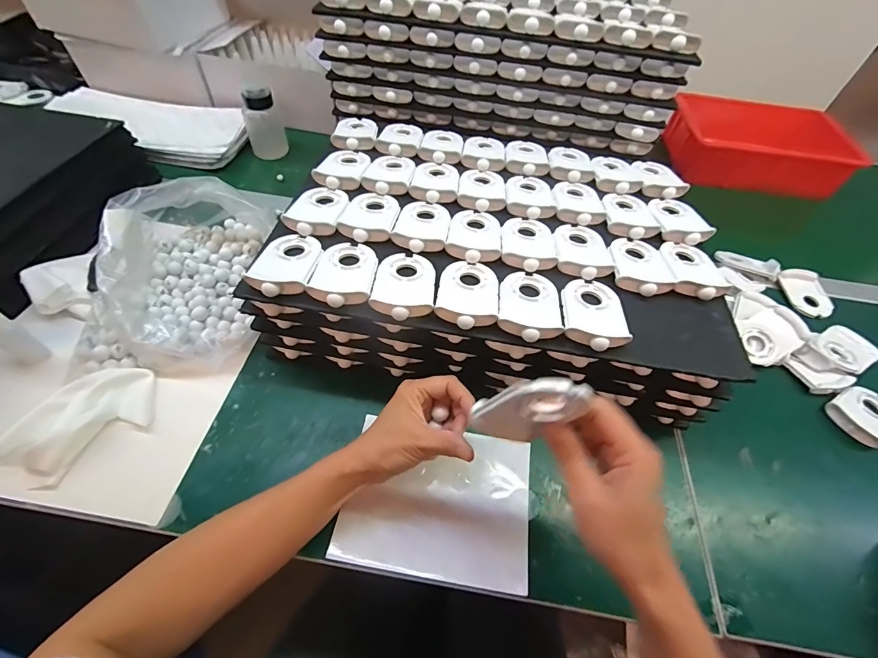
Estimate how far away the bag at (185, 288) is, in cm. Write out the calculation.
Endpoints: (70, 374), (275, 198)
Real size: about 32.4 cm
Size in pixels = sqrt((275 - 70)^2 + (374 - 198)^2) = 270 px
Focal length: about 390 px
Distance = focal length * real size / size in pixels = 390 * 32.4 / 270 = 46.8 cm
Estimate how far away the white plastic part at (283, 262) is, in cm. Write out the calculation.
Endpoints: (310, 236), (268, 296)
Real size: about 7.3 cm
Size in pixels = sqrt((310 - 268)^2 + (296 - 236)^2) = 73 px
Distance = focal length * real size / size in pixels = 390 * 7.3 / 73 = 39.0 cm
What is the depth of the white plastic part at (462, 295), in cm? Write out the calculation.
Endpoints: (464, 261), (464, 330)
Real size: about 6.7 cm
Size in pixels = 330 - 261 = 69 px
Distance = focal length * real size / size in pixels = 390 * 6.7 / 69 = 37.9 cm
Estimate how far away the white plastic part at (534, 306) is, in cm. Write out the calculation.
Endpoints: (532, 273), (532, 342)
Real size: about 6.7 cm
Size in pixels = 342 - 273 = 69 px
Distance = focal length * real size / size in pixels = 390 * 6.7 / 69 = 37.9 cm
